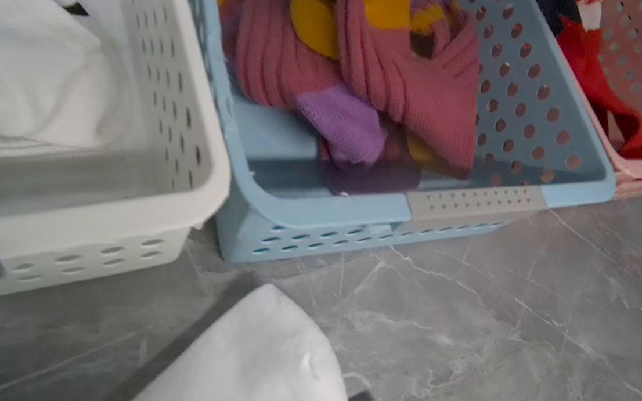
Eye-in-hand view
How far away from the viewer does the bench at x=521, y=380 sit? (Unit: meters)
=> 0.246
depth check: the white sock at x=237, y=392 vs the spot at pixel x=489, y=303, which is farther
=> spot at pixel x=489, y=303
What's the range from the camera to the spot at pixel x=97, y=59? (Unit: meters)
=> 0.186
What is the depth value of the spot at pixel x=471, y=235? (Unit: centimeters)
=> 28.1
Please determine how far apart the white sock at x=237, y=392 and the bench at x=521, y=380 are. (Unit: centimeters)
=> 18.7
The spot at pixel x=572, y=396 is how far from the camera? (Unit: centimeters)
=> 25.7
